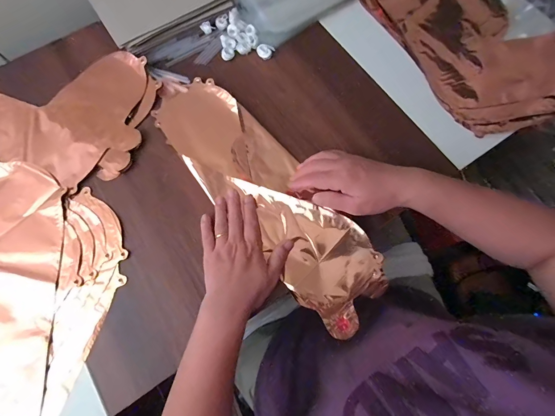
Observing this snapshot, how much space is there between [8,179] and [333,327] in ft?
1.62

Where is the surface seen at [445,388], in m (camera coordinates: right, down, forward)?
(0.137, 0.146, 0.229)

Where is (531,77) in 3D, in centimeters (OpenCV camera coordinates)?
(39.8, -20.4, 44.2)

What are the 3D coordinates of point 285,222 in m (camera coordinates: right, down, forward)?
(0.011, 0.019, 0.388)

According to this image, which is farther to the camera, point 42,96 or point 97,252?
point 42,96

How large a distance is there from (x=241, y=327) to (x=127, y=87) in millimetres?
401

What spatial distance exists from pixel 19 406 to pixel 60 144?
0.34 metres

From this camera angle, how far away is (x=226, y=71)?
46.7 centimetres

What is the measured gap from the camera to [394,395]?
0.24 meters

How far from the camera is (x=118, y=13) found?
45.8cm

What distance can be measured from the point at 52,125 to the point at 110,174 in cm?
12.7

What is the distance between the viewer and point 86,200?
0.40 m

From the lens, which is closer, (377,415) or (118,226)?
(377,415)

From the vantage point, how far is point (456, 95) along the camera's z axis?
1.494 feet

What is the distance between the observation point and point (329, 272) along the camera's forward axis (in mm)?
368

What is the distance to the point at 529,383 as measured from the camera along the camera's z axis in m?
0.20

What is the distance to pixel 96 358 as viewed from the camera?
34.5cm

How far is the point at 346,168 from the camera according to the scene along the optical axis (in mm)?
343

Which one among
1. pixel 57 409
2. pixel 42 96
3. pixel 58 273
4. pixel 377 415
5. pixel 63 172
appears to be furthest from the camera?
pixel 42 96

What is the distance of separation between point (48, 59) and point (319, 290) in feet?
1.91

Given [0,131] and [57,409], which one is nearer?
[57,409]

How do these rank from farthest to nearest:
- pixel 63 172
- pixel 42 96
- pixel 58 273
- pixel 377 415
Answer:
pixel 42 96 > pixel 63 172 > pixel 58 273 > pixel 377 415

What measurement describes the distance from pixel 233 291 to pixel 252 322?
0.22 m
